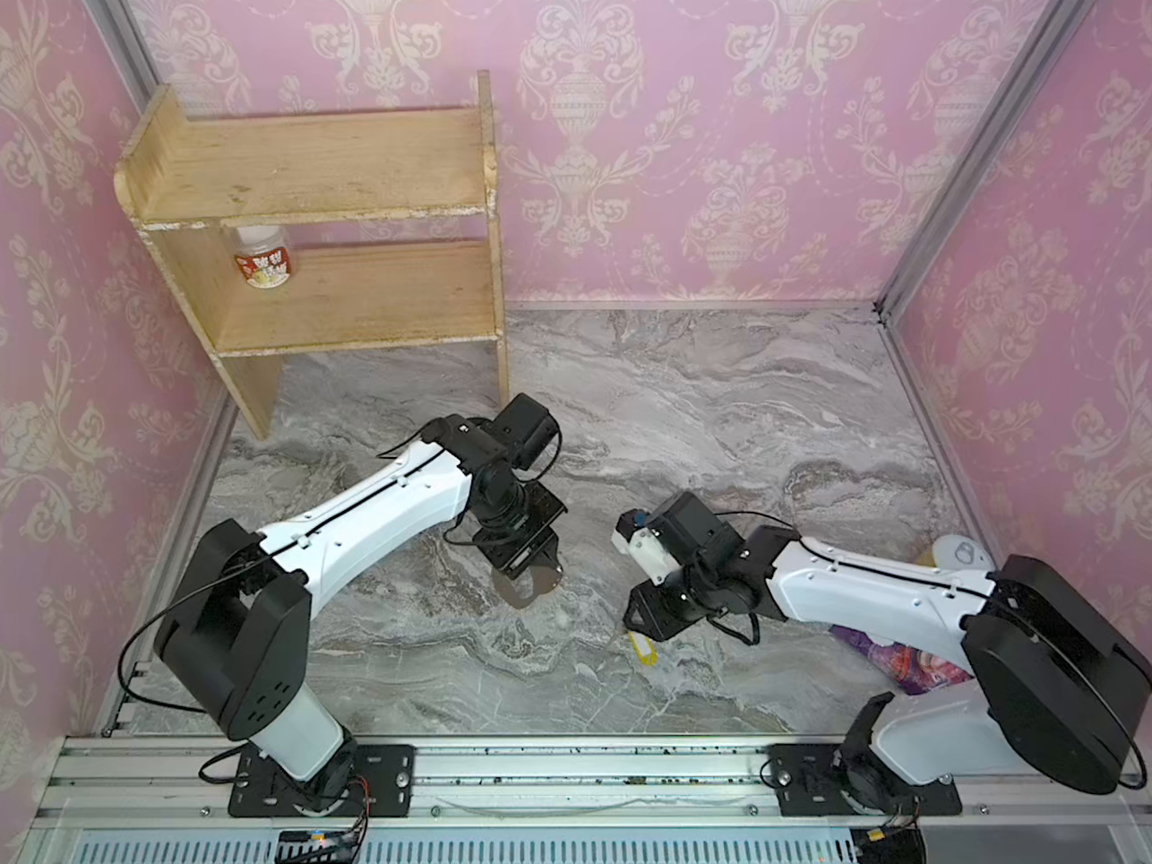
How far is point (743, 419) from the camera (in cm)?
107.3
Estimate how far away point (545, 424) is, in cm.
70.2
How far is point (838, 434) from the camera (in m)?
1.06
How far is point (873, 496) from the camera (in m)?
0.98
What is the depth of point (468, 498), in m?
0.60
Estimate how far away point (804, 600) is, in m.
0.59
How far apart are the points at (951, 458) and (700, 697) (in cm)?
60.6
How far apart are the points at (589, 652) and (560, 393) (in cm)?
41.3
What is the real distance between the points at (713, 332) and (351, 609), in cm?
75.5
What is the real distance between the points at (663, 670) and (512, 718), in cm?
19.3
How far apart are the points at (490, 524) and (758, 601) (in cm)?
27.4
